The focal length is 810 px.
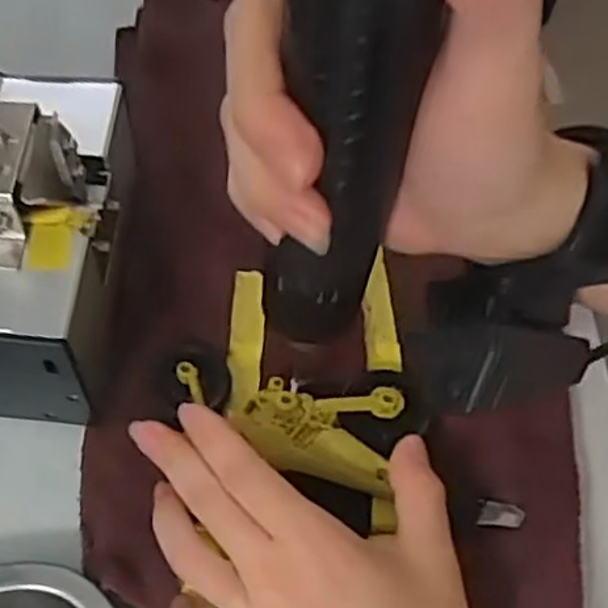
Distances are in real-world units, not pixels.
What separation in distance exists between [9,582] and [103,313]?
11.9 cm

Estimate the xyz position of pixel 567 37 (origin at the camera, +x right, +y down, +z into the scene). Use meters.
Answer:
(0.483, -0.491, 1.795)

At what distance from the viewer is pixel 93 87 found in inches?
13.74

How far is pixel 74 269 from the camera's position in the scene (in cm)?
30.2

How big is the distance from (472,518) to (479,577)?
2.4 centimetres

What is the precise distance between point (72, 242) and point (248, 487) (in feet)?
0.375

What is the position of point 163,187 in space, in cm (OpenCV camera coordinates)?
(-7.0, -5.4, 40.1)

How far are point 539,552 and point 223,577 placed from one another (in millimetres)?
124

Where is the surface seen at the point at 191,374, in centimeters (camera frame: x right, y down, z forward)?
(-4.9, 3.1, 33.9)

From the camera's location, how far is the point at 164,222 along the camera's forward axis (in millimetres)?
392

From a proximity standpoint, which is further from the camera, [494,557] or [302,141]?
[494,557]

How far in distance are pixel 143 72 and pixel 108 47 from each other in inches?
1.47

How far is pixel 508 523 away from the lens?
32.9 centimetres

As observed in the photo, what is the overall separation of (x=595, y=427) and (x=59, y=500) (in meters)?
0.226

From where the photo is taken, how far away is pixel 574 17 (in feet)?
5.797

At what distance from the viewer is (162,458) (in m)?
0.314

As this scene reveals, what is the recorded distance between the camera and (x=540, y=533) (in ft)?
1.075

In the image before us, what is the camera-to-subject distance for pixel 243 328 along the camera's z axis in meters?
0.372

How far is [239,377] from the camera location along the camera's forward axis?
35.7 cm
